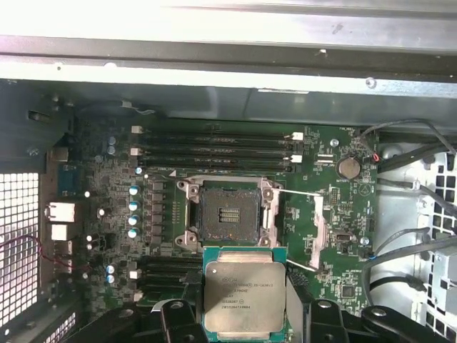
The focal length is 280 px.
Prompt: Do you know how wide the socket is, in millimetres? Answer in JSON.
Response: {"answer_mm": 58}

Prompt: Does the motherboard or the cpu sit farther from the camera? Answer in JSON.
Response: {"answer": "motherboard"}

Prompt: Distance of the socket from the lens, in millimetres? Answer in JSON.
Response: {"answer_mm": 275}

